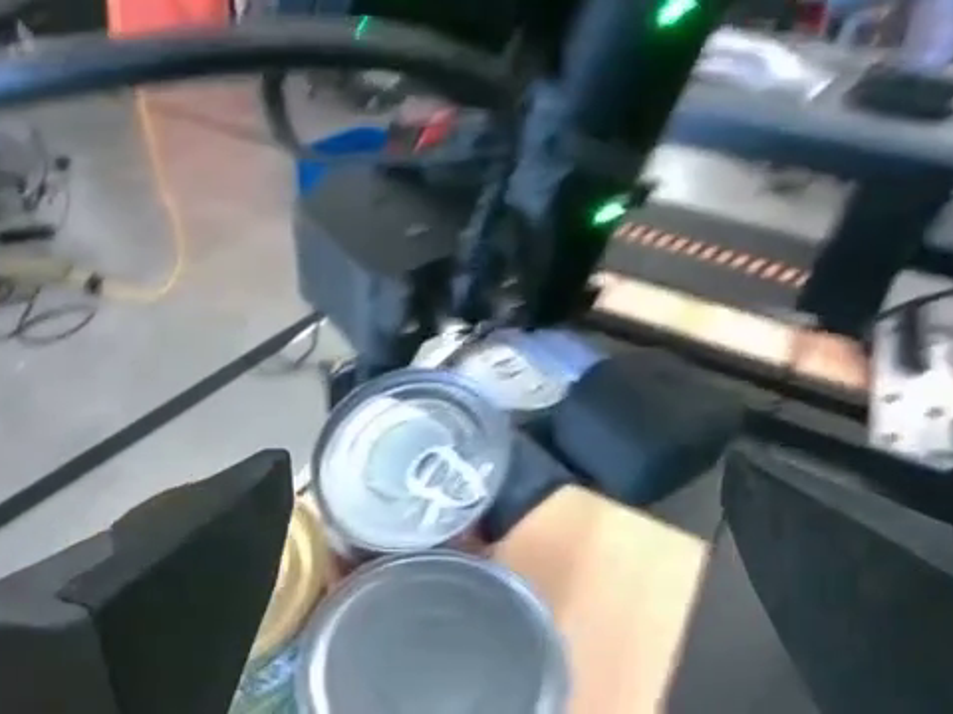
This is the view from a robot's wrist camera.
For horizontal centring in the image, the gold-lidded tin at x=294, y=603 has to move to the right.
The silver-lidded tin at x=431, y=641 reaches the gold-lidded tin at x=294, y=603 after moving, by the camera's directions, 0.047 m left, 0.009 m up and 0.009 m forward.
